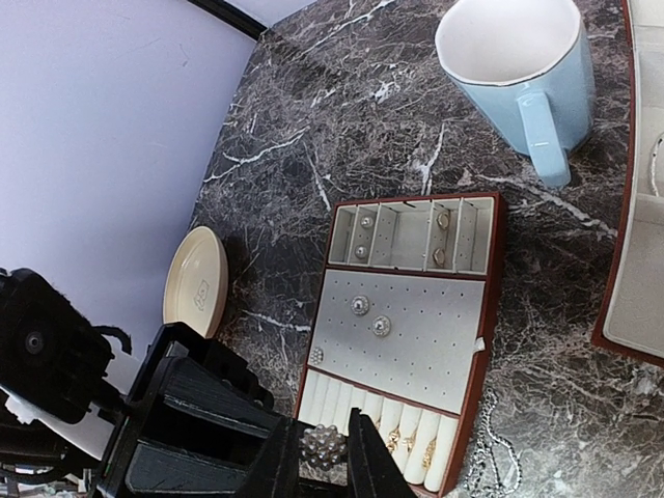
**So how far away from us is pixel (514, 313) in this picture, in inches? A rough figure will do.**
around 8 inches

**Not the pixel distance, the real one: how far is pixel (155, 141) from the tray at (436, 342), in inches? A rough figure will do.**
around 24 inches

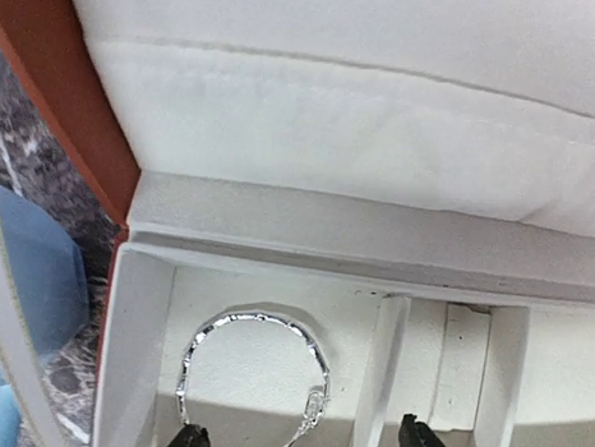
**So how far away from us is pixel (557, 341) in this picture, in inches? A rough figure will do.**
around 7 inches

**Not the pixel distance, the real one: how far is pixel (324, 180) from the red-brown box at (50, 68), in inches? A rough figure will do.**
around 3 inches

